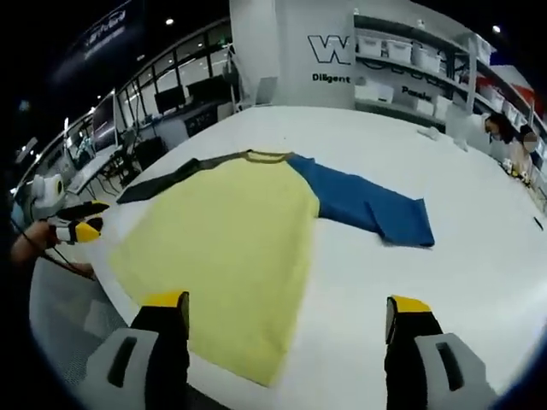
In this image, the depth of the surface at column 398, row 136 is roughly 553mm.
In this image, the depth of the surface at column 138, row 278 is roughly 205mm.
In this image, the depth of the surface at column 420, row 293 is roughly 164mm.
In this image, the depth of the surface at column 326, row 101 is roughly 2165mm.
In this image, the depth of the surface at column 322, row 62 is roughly 1789mm.
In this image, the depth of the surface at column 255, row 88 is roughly 2033mm.
